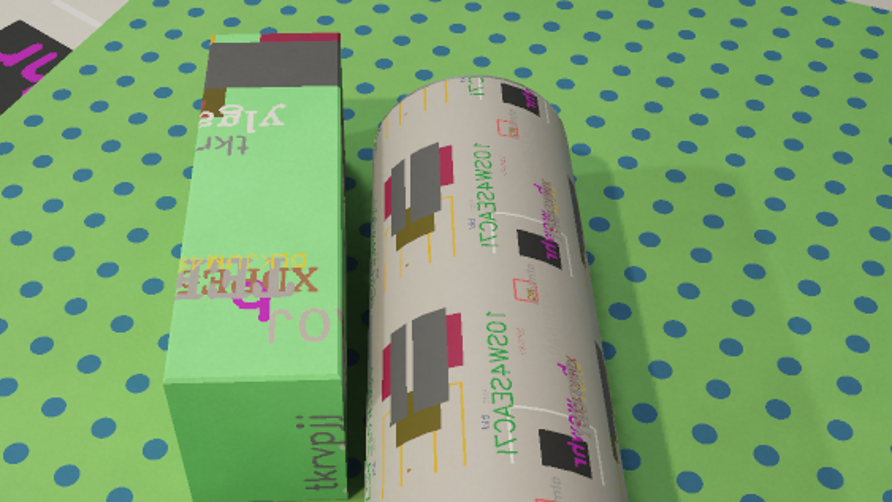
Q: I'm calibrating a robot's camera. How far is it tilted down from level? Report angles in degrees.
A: 46 deg
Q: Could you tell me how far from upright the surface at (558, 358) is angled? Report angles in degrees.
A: 62 deg
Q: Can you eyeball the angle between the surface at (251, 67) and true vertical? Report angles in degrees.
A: 90 deg
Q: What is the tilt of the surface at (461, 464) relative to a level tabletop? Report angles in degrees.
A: 18 deg
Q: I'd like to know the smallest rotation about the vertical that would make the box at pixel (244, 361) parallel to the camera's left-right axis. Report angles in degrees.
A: 86 deg
